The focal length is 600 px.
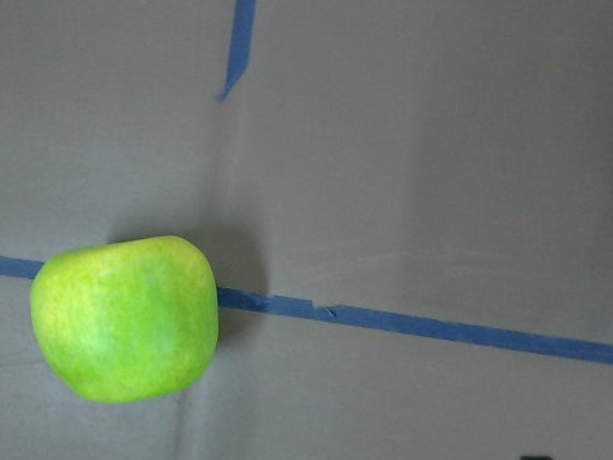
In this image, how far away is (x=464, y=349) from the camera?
30.8 centimetres

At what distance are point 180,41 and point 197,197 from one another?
0.256ft

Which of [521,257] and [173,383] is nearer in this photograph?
[173,383]

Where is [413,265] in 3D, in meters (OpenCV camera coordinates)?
(0.054, 0.018, 0.307)

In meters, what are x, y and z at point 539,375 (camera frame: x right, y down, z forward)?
(0.119, 0.074, 0.308)

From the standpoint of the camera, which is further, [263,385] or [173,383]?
[263,385]

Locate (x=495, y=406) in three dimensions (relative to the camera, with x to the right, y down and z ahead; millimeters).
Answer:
(98, 91, 310)

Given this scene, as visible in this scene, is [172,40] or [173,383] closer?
[173,383]

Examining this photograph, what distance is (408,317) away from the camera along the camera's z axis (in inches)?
12.13

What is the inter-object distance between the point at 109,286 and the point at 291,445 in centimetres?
13.2

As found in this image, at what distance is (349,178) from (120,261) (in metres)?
0.12

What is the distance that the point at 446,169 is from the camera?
0.998ft

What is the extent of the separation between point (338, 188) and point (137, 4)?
13.7 centimetres

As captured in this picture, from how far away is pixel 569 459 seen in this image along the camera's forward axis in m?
0.31

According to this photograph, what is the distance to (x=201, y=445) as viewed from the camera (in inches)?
12.42

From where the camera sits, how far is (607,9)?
0.979 ft

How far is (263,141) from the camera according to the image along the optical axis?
306mm

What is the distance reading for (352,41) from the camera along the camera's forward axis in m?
0.30

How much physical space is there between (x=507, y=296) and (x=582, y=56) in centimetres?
12.2

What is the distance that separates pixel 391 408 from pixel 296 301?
7.5 centimetres

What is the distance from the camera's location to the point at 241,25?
0.30 metres
